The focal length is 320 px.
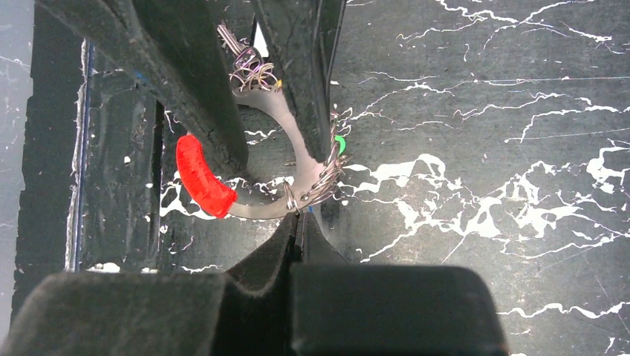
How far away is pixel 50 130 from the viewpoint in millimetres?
270

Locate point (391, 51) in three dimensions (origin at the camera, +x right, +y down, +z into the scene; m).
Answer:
(0.056, -0.096, 0.238)

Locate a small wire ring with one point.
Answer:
[290,199]

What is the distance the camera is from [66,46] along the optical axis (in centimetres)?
27.5

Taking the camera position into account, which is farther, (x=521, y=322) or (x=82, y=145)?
(x=82, y=145)

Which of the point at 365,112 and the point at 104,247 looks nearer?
the point at 365,112

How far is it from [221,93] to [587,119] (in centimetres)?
24.4

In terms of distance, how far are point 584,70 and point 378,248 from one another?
0.616 feet

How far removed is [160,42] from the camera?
0.261ft

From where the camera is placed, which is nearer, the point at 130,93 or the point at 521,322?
the point at 521,322

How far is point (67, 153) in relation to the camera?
0.266 m

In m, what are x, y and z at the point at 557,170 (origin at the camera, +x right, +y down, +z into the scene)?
(0.164, -0.007, 0.216)

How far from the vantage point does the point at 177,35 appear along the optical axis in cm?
8.0

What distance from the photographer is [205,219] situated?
0.246 meters

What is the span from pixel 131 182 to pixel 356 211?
18.1 centimetres

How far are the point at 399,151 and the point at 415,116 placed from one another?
2.8cm

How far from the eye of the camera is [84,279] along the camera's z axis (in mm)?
33

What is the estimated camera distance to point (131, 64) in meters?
0.083
